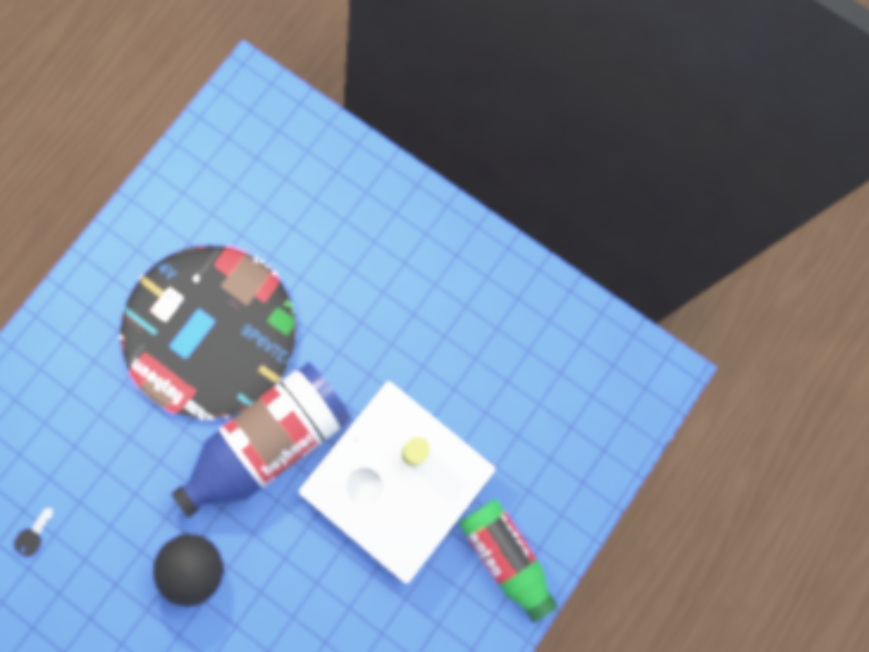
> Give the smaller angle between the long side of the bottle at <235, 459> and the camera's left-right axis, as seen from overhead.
39 deg
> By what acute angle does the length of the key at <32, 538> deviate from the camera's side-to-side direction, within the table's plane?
58 deg
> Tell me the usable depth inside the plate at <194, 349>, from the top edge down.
1.0 centimeters
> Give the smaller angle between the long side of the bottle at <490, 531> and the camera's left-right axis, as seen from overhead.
56 deg
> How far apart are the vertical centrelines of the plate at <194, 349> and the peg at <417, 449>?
23.8 centimeters
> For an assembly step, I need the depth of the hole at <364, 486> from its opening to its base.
2.2 centimeters
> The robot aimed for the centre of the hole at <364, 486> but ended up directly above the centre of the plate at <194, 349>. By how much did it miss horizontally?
21.9 centimeters
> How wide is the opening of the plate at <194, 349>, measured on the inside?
17.5 centimeters
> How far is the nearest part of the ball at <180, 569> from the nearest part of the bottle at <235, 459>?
1.3 centimeters
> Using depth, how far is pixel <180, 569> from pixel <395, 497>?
21.0 centimeters
